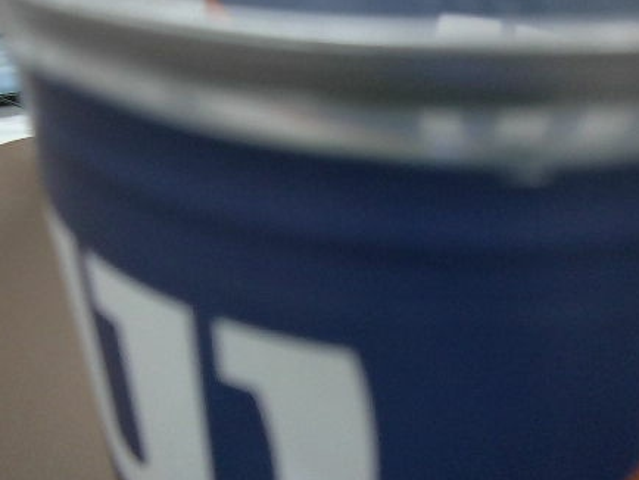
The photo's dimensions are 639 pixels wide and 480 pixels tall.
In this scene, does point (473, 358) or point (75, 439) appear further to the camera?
point (75, 439)

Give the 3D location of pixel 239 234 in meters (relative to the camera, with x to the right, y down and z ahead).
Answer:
(-0.014, -0.001, 0.117)

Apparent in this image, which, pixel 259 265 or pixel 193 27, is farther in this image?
pixel 193 27

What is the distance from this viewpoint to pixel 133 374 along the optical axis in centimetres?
12.6

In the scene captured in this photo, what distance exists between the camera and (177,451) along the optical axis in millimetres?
117

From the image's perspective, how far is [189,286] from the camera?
0.388 ft

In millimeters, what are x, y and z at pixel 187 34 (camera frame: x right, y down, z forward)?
(-29, -46, 151)

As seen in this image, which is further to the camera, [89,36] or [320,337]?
[89,36]

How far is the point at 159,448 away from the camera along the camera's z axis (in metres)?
0.120

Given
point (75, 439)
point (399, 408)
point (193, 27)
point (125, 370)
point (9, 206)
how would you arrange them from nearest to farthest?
point (399, 408) < point (125, 370) < point (193, 27) < point (75, 439) < point (9, 206)

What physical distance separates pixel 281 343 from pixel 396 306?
0.062 ft

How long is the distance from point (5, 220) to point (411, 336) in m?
0.363

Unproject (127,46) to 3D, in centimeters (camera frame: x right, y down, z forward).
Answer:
(-4.5, -4.5, 15.8)

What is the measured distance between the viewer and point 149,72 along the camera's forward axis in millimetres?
153

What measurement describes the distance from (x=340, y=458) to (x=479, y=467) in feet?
0.077

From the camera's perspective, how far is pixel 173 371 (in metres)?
0.117

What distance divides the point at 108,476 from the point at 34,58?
157 millimetres

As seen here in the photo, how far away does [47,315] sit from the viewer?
33.4 cm

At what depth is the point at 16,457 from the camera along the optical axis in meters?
0.265

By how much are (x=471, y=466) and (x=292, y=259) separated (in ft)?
0.143

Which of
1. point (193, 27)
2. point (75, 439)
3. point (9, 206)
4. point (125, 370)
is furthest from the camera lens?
point (9, 206)

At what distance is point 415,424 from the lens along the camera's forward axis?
105 mm
